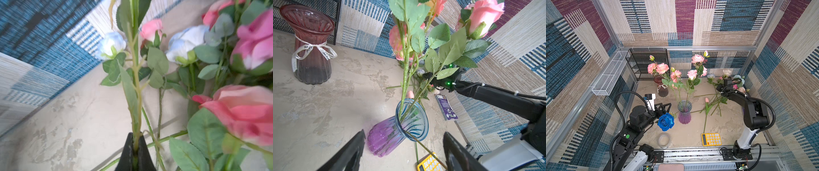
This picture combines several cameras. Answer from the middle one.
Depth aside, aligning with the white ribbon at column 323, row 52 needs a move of 23.0 cm left and 3.6 cm up.
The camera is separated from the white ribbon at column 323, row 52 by 27.7 cm.
